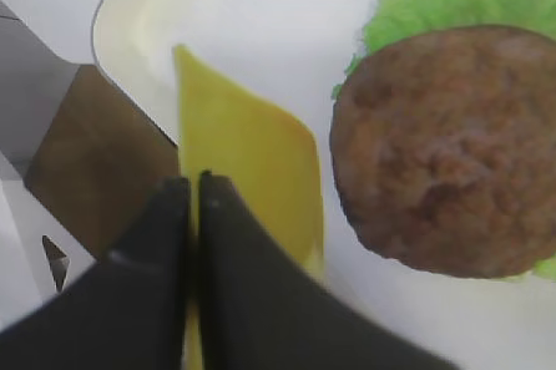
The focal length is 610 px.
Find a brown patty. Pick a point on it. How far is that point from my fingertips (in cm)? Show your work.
Where the fingertips would meet: at (194, 265), depth ~ 11.9 cm
Brown patty: at (461, 128), depth ~ 21.4 cm
Ahead = object depth - fingertip depth = 21.4 - 11.9 = 9.5 cm
Right of the fingertips ~ 9.3 cm
Down from the fingertips ~ -2.2 cm
Distance = sqrt(ahead**2 + right**2 + down**2) = sqrt(9.5**2 + 9.3**2 + (-2.2)**2) = 13.5 cm
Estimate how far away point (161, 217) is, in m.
0.10
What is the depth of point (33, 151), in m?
1.62
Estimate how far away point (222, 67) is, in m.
0.32
